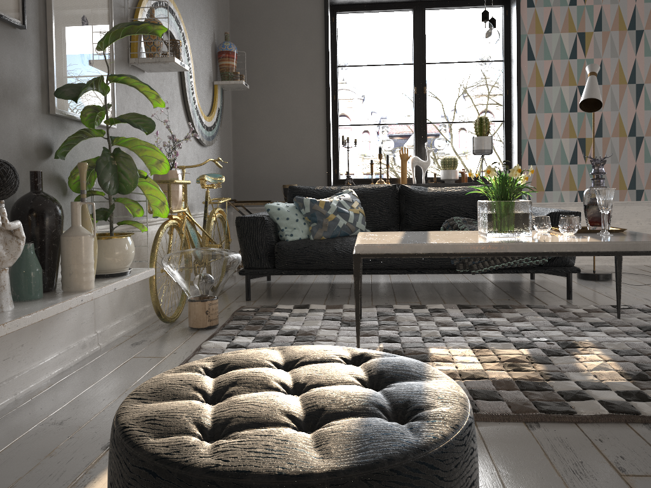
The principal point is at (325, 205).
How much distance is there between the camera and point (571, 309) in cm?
331

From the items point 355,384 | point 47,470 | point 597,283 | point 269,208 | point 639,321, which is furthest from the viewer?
point 597,283

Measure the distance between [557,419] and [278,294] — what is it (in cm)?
253

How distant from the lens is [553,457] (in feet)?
5.11

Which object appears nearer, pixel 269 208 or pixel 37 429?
pixel 37 429

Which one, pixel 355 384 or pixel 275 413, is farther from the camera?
pixel 355 384

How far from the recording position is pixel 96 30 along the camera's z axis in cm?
275

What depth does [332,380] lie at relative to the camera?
1.20 m

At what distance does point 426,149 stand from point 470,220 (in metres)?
1.69

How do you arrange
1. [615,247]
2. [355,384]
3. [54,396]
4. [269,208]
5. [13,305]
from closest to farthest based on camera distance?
[355,384]
[13,305]
[54,396]
[615,247]
[269,208]

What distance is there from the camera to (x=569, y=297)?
146 inches

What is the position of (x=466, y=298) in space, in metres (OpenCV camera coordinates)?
(0.95, 0.63, 3.81)

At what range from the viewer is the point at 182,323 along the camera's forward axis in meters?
3.24

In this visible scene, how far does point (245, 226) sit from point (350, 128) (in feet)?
108

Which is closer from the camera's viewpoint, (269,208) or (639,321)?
(639,321)

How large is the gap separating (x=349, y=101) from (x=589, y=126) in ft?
103

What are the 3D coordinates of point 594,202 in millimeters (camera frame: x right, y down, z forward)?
(1391, -17, 2912)

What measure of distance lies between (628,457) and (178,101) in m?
3.40

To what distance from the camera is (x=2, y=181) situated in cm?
174

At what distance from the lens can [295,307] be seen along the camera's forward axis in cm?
352

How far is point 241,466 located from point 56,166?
6.44ft

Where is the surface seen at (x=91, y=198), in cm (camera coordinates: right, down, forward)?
(-113, -3, 272)

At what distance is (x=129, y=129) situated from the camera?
316 cm
